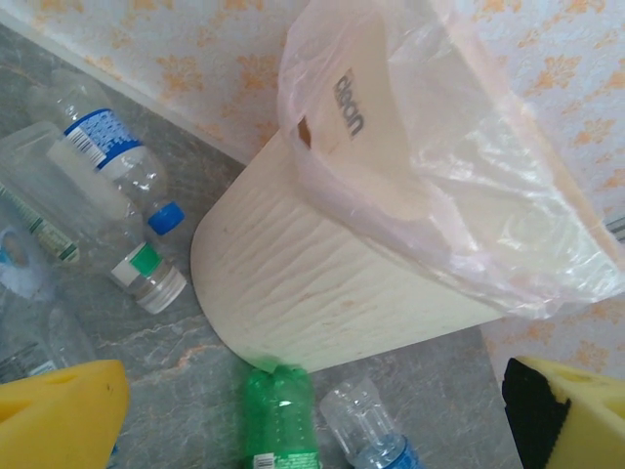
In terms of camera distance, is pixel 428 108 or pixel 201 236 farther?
pixel 201 236

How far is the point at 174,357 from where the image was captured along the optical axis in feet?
1.073

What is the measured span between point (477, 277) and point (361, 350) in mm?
153

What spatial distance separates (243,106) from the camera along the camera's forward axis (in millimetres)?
501

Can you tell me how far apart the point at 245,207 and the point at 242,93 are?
0.238m

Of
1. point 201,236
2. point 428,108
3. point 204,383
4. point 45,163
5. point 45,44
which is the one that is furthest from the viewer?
point 45,44

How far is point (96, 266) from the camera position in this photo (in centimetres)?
29.1

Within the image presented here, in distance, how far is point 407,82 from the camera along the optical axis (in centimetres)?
16.0

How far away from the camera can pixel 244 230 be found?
1.014 feet

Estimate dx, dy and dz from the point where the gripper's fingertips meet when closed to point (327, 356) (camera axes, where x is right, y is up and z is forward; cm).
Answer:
(1.6, -6.8, 23.3)

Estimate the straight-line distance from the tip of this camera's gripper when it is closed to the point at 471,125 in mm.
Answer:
117

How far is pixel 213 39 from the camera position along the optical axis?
1.417ft

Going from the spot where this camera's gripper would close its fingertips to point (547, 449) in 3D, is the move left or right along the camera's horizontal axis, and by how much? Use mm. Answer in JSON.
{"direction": "right", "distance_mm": 47}

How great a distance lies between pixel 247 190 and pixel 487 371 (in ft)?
2.137

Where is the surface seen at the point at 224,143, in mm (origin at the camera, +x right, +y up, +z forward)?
(-112, 124, 516)

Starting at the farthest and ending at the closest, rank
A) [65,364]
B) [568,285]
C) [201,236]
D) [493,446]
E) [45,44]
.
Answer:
[493,446] → [45,44] → [201,236] → [65,364] → [568,285]

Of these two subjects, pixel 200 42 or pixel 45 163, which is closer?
pixel 45 163

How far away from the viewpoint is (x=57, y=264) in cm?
29.3

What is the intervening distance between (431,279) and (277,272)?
0.119 meters

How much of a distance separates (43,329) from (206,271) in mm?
145

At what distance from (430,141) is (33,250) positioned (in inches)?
10.01

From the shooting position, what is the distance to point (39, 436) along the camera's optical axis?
6.8 centimetres

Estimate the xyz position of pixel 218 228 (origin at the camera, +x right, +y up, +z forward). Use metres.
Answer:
(-0.081, 0.007, 0.349)

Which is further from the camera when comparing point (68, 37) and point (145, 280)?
point (68, 37)

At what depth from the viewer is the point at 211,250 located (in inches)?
13.83

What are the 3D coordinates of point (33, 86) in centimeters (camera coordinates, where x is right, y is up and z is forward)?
(-25.9, 14.0, 35.9)

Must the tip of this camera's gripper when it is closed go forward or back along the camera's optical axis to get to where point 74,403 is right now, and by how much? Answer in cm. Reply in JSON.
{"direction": "back", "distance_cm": 1.7}
